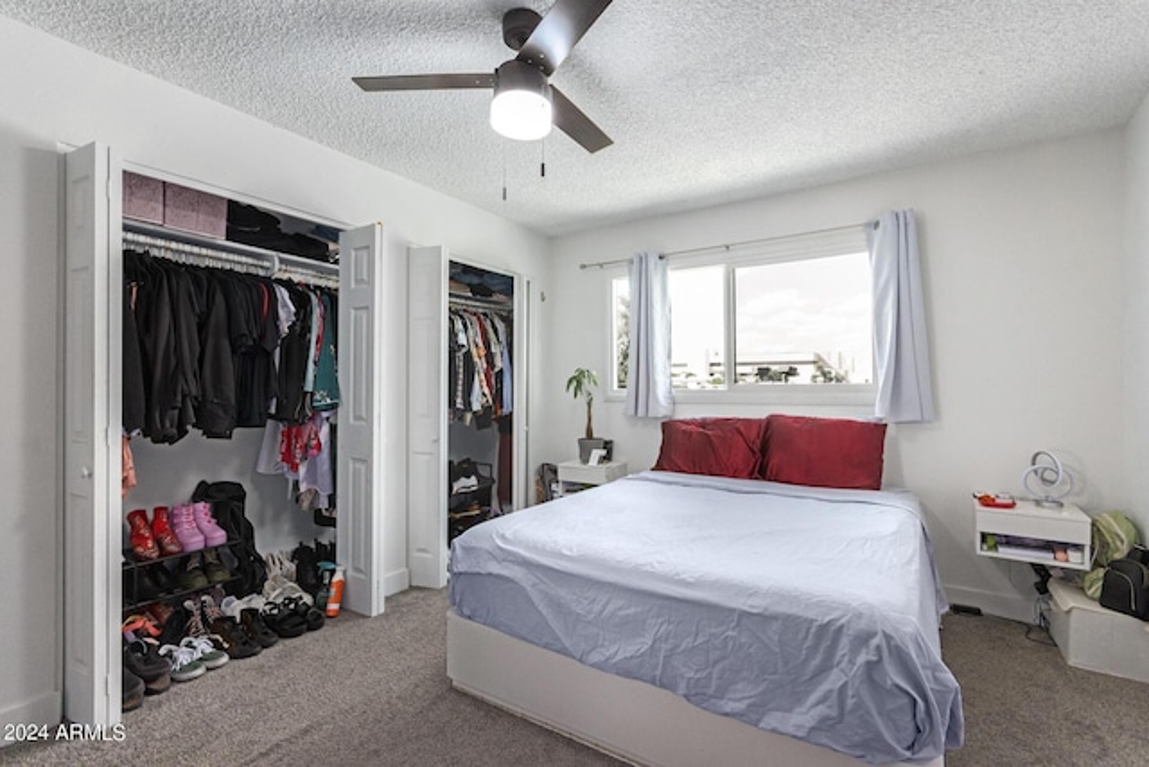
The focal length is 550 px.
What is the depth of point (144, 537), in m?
2.625
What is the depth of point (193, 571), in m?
2.759
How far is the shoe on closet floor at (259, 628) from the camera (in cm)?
279.7
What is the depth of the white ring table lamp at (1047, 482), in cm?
301.4
